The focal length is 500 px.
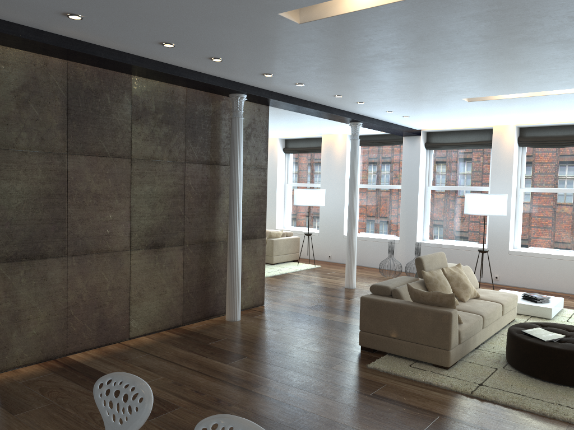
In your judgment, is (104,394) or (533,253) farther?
(533,253)

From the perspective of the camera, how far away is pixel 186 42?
4400 mm

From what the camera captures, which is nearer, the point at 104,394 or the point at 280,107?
the point at 104,394

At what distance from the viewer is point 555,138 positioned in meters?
9.00

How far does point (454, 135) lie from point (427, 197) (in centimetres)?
140

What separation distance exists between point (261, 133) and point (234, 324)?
2678mm

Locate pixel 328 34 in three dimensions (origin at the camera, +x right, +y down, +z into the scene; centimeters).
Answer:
(34, -148, 407)

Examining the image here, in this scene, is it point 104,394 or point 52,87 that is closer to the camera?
point 104,394

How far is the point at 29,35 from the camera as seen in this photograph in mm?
4090

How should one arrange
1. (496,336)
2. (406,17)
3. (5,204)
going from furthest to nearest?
(496,336) → (5,204) → (406,17)

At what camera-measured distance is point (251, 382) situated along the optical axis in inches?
173

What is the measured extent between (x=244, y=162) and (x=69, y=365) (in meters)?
3.36

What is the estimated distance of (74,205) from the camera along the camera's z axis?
492 cm

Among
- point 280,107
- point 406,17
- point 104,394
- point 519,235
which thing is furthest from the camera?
point 519,235

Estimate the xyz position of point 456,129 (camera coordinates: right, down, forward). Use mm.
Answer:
(3396, -1718, 9988)

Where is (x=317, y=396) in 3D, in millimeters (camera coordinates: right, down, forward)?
(255, 1514, 4151)

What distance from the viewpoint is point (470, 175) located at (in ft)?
33.1

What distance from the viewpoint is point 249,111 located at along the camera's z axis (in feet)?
22.4

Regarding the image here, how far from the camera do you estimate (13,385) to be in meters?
4.21

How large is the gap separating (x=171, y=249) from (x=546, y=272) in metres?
6.79

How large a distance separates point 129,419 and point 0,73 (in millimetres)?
3515

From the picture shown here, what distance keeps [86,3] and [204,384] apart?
10.4 ft

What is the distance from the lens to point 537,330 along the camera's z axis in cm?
491
